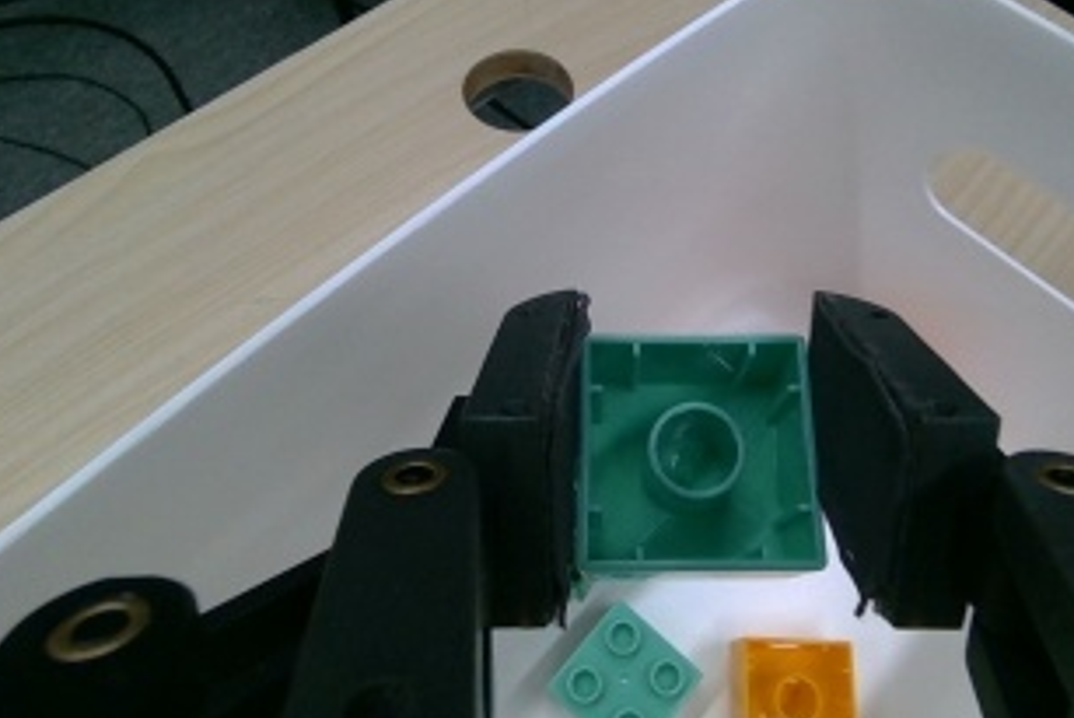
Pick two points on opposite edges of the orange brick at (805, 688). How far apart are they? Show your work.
Physical size ≈ 3.4 cm
Opposite edges: (732, 688), (855, 688)
Apparent size = 855 - 732 = 123 px
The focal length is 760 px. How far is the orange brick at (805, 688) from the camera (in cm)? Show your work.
Depth = focal length * physical size / apparent size = 760 * 3.4 / 123 = 21.0 cm
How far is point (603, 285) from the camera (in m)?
0.206
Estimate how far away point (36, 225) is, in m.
0.293
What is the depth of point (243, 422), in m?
0.124
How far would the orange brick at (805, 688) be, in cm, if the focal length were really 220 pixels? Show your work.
Depth = focal length * physical size / apparent size = 220 * 3.4 / 123 = 6.1 cm
